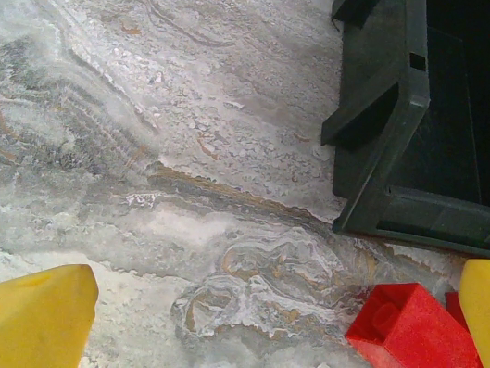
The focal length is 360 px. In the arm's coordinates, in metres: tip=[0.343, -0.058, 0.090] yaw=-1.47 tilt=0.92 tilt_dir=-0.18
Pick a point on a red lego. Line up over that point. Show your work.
Red lego: pixel (402, 328)
Going straight down, the gripper lands at: (217, 293)
Gap right in the picture ≈ 0.071 m
Gap up in the picture ≈ -0.014 m
Picture right, in the arm's axes = (cos(yaw), sin(yaw)) = (cos(-1.47), sin(-1.47)) = (0.101, -0.995)
Picture up, in the arm's axes = (-sin(yaw), cos(yaw)) = (0.995, 0.101)
Move = gap right * picture right + gap up * picture up = 0.071 * (0.101, -0.995) + (-0.014) * (0.995, 0.101) = (-0.007, -0.072) m
Goal = tip + move = (0.343, -0.058) + (-0.007, -0.072) = (0.336, -0.130) m
Length of the move = sqrt((-0.007)^2 + (-0.072)^2) = 0.072 m
Lined up to begin with (within 0.02 m)? 0.072 >= 0.02, so no
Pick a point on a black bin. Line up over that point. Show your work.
Black bin: pixel (444, 129)
Going straight down, the gripper lands at: (217, 293)
Gap right in the picture ≈ 0.141 m
Gap up in the picture ≈ 0.099 m
Picture right, in the arm's axes = (cos(yaw), sin(yaw)) = (cos(-1.47), sin(-1.47)) = (0.101, -0.995)
Picture up, in the arm's axes = (-sin(yaw), cos(yaw)) = (0.995, 0.101)
Move = gap right * picture right + gap up * picture up = 0.141 * (0.101, -0.995) + 0.099 * (0.995, 0.101) = (0.113, -0.130) m
Goal = tip + move = (0.343, -0.058) + (0.113, -0.130) = (0.456, -0.188) m
Length of the move = sqrt(0.113^2 + (-0.130)^2) = 0.172 m
Lined up to begin with (within 0.02 m)? 0.172 >= 0.02, so no
